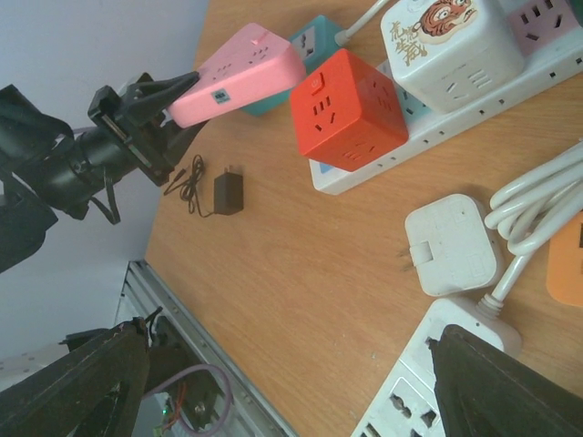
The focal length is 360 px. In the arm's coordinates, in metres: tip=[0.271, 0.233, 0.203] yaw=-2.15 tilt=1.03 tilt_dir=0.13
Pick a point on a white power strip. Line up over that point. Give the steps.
White power strip: at (556, 63)
Going straight down, the gripper lands at: (518, 325)
Offset right in the picture ≈ 0.048 m
Offset up in the picture ≈ 0.145 m
Picture right, in the arm's axes = (cos(yaw), sin(yaw)) = (cos(-2.15), sin(-2.15)) = (-0.547, -0.837)
Picture up, in the arm's axes = (-sin(yaw), cos(yaw)) = (0.837, -0.547)
Move = offset right × picture right + offset up × picture up = 0.048 × (-0.547, -0.837) + 0.145 × (0.837, -0.547) = (0.095, -0.119) m
Goal = tip + move = (0.271, 0.233) + (0.095, -0.119) = (0.366, 0.114) m
Distance to move = √(0.095² + (-0.119)²) = 0.152 m
Lined up to begin with (within 0.02 m)? 0.152 ≥ 0.02, so no
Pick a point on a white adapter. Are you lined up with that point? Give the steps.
White adapter: at (452, 49)
Going straight down, the gripper lands at: (518, 325)
Offset right in the picture ≈ 0.015 m (measured in the arm's xy plane; from this camera angle, the point appears left of the landing spot)
Offset up in the picture ≈ 0.140 m
Picture right, in the arm's axes = (cos(yaw), sin(yaw)) = (cos(-2.15), sin(-2.15)) = (-0.547, -0.837)
Picture up, in the arm's axes = (-sin(yaw), cos(yaw)) = (0.837, -0.547)
Move = offset right × picture right + offset up × picture up = 0.015 × (-0.547, -0.837) + 0.140 × (0.837, -0.547) = (0.109, -0.089) m
Goal = tip + move = (0.271, 0.233) + (0.109, -0.089) = (0.380, 0.144) m
Distance to move = √(0.109² + (-0.089)²) = 0.141 m
Lined up (within 0.02 m)? 0.141 ≥ 0.02, so no
